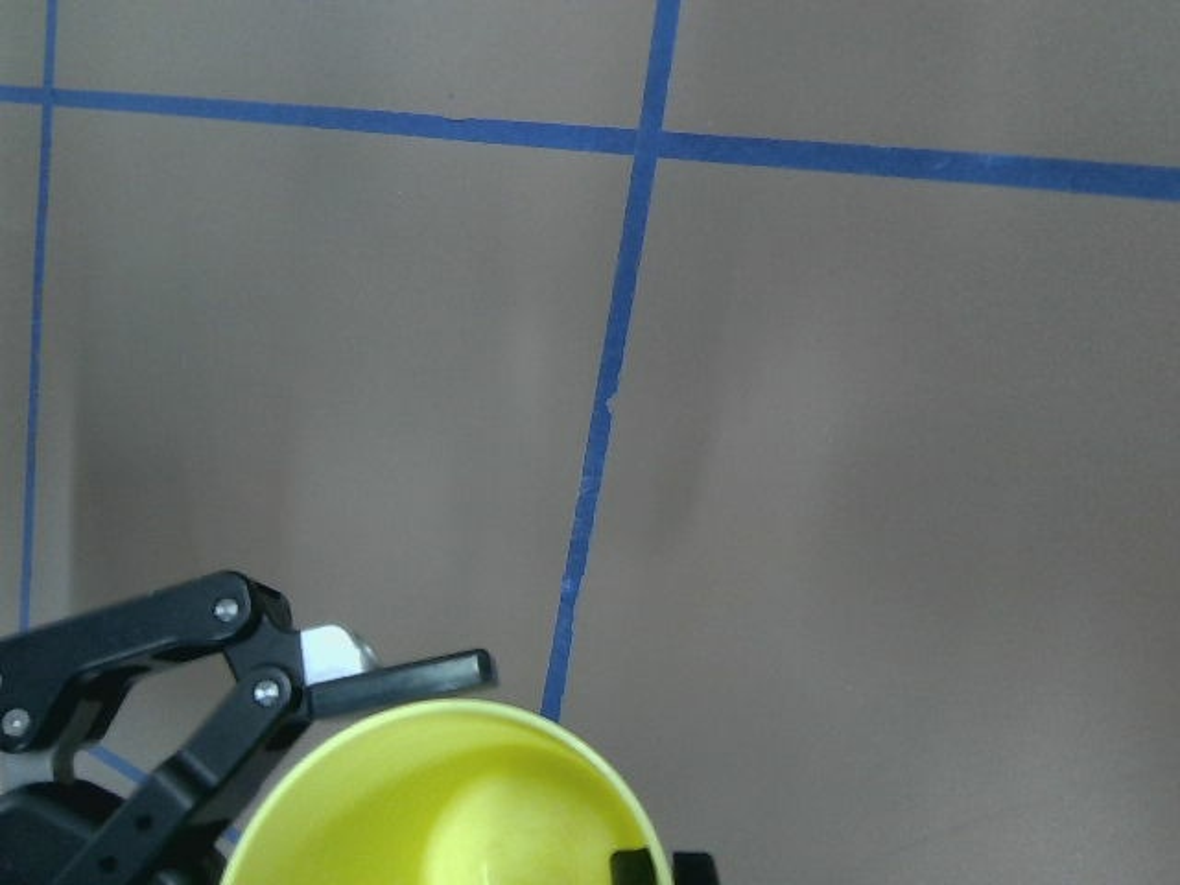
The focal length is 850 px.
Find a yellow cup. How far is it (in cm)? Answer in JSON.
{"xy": [436, 791], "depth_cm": 20.1}
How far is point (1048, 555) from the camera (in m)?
0.28
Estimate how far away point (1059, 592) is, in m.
0.28
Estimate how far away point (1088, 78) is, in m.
0.27
